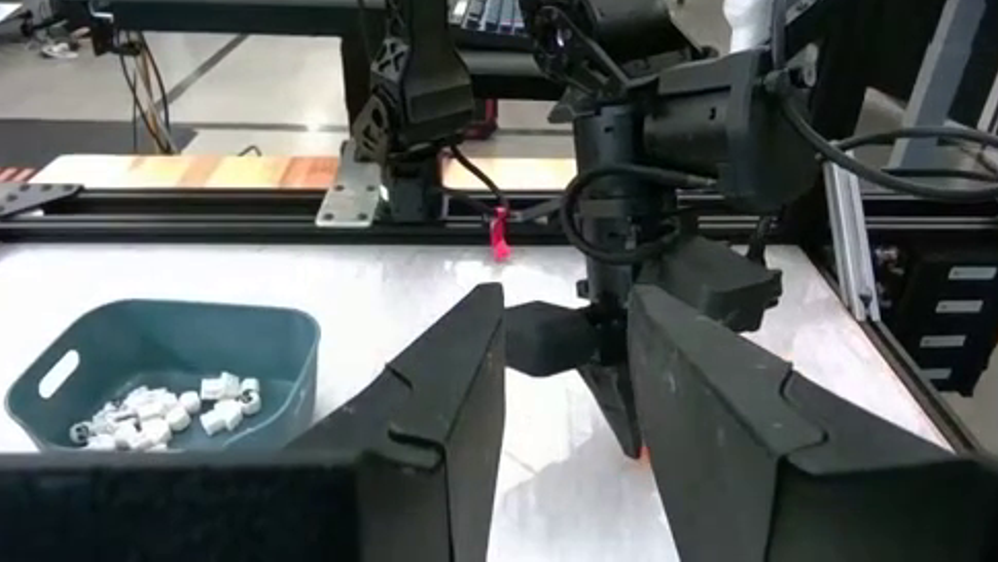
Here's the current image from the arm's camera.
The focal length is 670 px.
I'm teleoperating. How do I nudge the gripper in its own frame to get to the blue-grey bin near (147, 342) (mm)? Left: 241 millimeters; down: 176 millimeters; forward: 268 millimeters.
